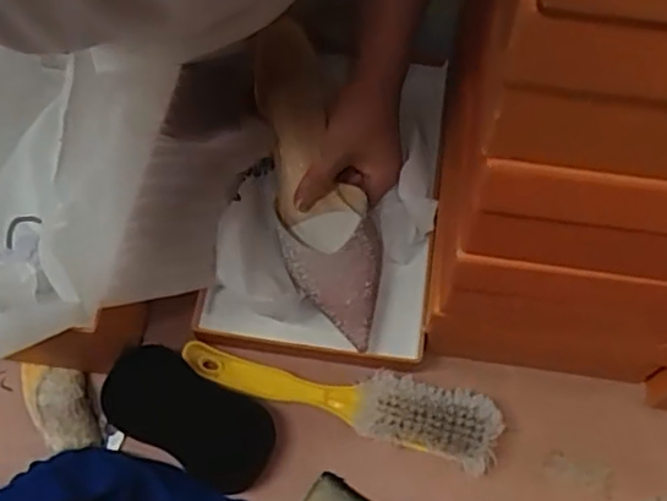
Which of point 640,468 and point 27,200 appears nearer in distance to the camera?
point 640,468

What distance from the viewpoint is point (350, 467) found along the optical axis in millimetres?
513

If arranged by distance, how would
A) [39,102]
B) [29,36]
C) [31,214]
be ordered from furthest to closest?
[39,102]
[31,214]
[29,36]

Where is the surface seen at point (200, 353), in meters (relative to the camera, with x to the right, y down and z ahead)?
(-0.099, 0.077, 0.532)

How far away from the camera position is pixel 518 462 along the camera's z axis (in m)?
0.517

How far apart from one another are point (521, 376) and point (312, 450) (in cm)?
16.9

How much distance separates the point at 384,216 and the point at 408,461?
19.5 cm

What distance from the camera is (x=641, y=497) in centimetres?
50.5

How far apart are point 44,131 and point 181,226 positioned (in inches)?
7.31

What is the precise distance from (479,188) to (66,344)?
34.1 cm

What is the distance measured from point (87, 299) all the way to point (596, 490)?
376 mm

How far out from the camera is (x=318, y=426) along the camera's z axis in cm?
52.5

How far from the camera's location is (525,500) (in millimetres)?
506

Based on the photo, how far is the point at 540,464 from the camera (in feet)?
1.691

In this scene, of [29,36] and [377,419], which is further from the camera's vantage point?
[377,419]

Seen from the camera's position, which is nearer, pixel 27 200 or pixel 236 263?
pixel 236 263

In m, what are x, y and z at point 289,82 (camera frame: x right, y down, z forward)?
(-0.035, -0.134, 0.572)

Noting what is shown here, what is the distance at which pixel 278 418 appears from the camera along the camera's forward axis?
0.530 m

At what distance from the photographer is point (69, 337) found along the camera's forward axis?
525mm

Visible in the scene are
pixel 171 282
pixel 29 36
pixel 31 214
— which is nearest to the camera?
pixel 29 36

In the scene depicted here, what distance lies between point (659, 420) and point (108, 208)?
43.3 centimetres

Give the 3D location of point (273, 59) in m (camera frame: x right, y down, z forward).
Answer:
(-0.048, -0.152, 0.569)

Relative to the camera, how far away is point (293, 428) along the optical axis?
526mm
